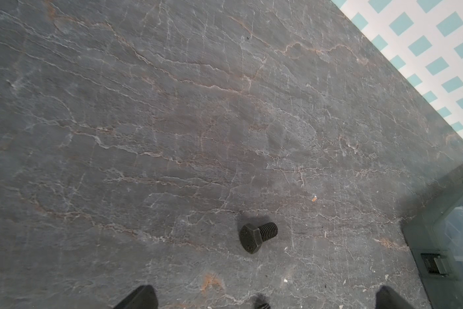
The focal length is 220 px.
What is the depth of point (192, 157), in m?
0.20
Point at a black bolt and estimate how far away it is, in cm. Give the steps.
Pixel: (253, 235)
Edge pixels: (242, 245), (270, 222)
Apparent span = √((270 - 242)² + (245 - 222)²) = 36 px
Actual span ≈ 3.2 cm
Distance from the camera = focal length × actual span / apparent span = 220 × 3.2 / 36 = 19.6 cm
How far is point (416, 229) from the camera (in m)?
0.31
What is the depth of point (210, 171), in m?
0.21
